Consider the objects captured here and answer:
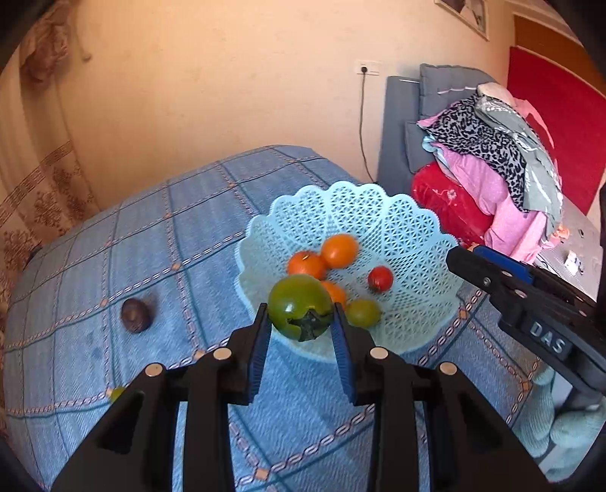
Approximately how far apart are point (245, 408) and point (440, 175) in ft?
4.67

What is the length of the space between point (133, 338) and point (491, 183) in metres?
1.36

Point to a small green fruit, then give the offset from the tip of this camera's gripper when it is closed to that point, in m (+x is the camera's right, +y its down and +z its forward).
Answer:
(363, 312), offset (0.055, 0.019, 0.062)

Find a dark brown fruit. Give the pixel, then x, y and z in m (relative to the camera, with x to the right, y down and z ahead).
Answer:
(136, 315), at (-0.181, 0.072, 0.203)

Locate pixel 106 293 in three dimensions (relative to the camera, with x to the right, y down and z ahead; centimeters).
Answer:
(-27.3, 6.1, 24.0)

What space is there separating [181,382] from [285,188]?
33.6 cm

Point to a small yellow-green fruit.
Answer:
[117,393]

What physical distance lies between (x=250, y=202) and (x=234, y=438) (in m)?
0.31

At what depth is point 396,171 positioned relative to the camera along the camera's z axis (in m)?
1.41

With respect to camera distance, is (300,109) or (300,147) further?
(300,109)

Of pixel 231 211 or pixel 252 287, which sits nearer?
pixel 252 287

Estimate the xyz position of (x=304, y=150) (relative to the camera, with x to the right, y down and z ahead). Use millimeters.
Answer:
(9, -218, 480)

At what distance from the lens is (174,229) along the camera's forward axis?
0.32 m

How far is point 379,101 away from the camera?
3.876 feet

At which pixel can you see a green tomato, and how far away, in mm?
(299,304), 104 mm

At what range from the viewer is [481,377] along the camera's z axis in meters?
0.15

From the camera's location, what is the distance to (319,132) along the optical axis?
1.18m

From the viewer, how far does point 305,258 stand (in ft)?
0.74

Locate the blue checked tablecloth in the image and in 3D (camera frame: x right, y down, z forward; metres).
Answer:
[151, 234], at (-0.239, -0.025, 0.319)

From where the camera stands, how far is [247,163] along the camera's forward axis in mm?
455

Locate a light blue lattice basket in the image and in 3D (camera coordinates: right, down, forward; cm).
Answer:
[397, 223], at (11.8, -3.2, 26.5)

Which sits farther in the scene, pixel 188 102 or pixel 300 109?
pixel 300 109

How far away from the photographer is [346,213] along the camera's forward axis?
0.945 feet
